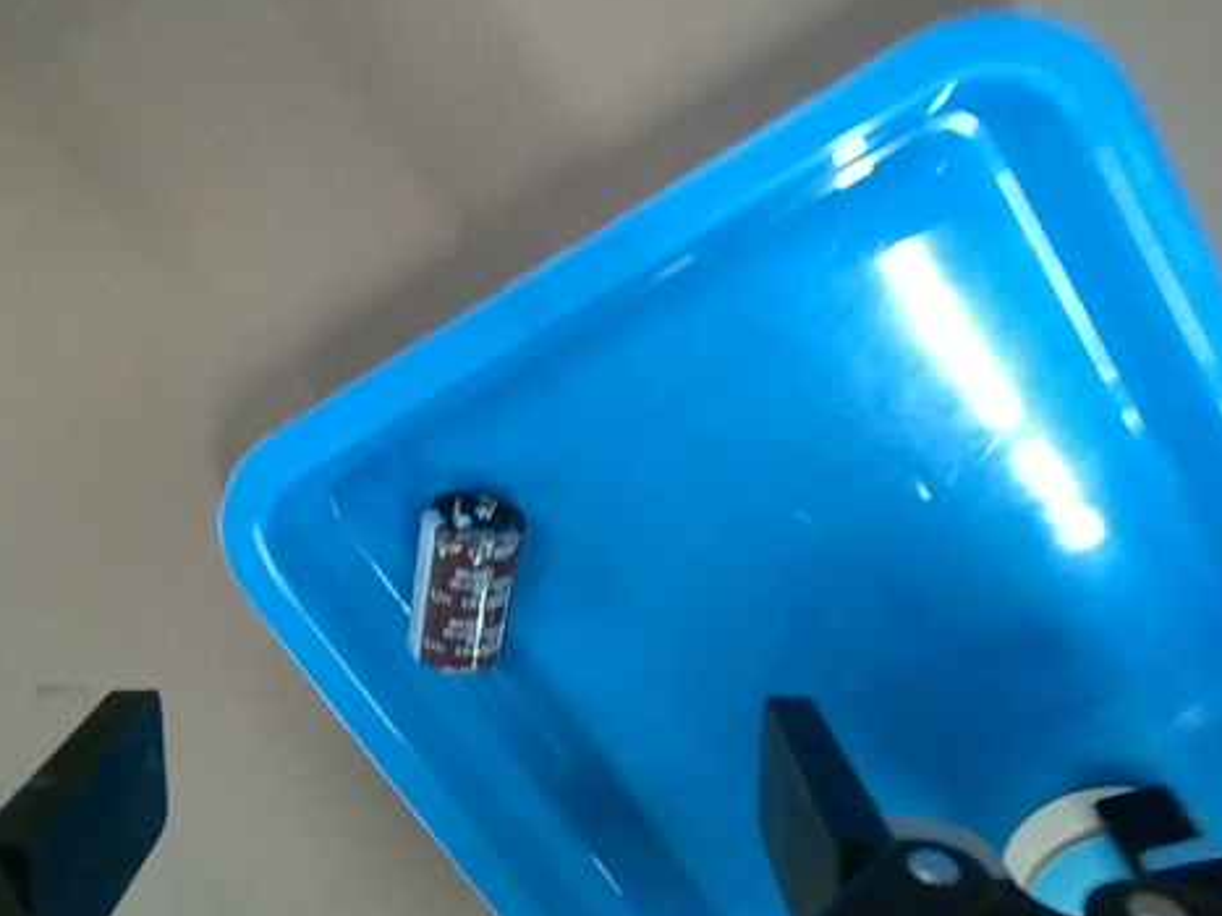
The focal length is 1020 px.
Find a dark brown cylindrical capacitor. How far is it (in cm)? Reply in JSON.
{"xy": [469, 527], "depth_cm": 28.4}
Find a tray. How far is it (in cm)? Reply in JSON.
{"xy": [898, 427], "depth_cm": 28.6}
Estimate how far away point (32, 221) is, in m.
0.299
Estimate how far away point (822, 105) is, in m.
0.235
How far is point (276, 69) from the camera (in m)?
0.278
